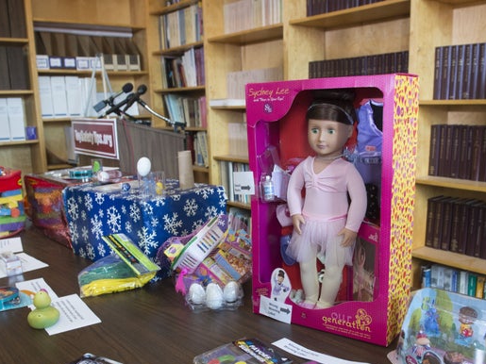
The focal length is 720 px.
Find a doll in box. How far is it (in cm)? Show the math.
Position in the image: (326, 199)
Opposite edges: (318, 306), (333, 91)
Size in pixels = sqrt((333 - 318)^2 + (306 - 91)^2) = 216 px
True size ≈ 46.6 cm
Distance from the camera = focal length * true size / size in pixels = 720 * 46.6 / 216 = 155.3 cm
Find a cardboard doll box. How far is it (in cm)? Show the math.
Position in the image: (377, 230)
Opposite edges: (328, 79), (347, 336)
Size in pixels = sqrt((347 - 328)^2 + (336 - 79)^2) = 258 px
True size ≈ 54.8 cm
Distance from the camera = focal length * true size / size in pixels = 720 * 54.8 / 258 = 152.9 cm
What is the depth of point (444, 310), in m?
1.389
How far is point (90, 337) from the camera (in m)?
1.610
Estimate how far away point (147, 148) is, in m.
2.296
